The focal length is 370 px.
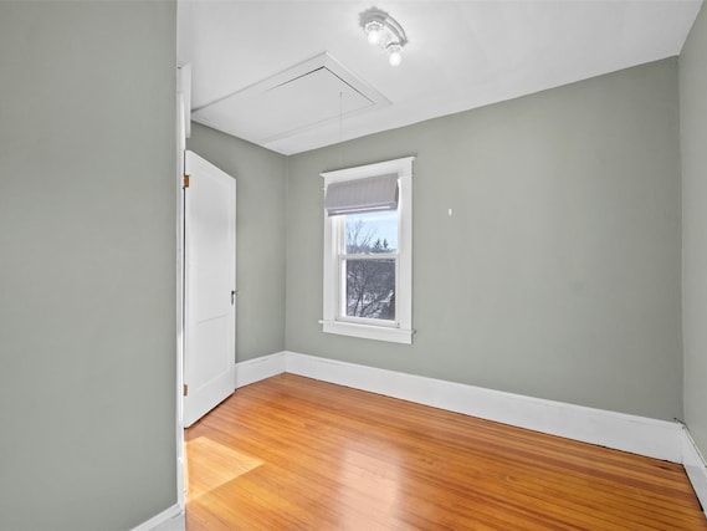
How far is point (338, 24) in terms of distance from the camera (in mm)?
2071

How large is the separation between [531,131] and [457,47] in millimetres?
993

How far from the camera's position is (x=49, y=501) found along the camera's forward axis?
4.21 ft

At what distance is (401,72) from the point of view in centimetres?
260

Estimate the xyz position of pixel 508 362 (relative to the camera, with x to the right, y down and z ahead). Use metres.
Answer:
(1.22, 0.76, 2.96)

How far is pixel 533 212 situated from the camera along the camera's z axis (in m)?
2.88

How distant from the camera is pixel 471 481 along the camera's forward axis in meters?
2.14

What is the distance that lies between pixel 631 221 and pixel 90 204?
9.99 ft

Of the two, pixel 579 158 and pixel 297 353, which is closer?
pixel 579 158

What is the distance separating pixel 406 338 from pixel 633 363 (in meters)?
1.66

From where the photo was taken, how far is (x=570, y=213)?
2732 millimetres

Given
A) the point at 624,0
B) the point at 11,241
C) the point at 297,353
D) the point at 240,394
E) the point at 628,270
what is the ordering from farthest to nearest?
the point at 297,353 > the point at 240,394 > the point at 628,270 > the point at 624,0 > the point at 11,241

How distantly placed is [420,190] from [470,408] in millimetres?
1927

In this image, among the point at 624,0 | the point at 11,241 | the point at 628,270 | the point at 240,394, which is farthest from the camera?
the point at 240,394

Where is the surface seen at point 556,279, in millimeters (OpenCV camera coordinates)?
(1493, 101, 2787)

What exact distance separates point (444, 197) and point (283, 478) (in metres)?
2.47

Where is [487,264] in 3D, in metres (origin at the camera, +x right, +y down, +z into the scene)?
(1.10, -0.01, 3.08)

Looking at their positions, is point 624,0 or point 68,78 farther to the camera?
point 624,0

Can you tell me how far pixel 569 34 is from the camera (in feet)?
7.16

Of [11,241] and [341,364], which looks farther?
[341,364]

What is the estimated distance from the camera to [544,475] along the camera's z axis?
2.21 metres

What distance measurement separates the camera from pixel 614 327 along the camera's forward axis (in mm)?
2565

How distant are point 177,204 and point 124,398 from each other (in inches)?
33.8
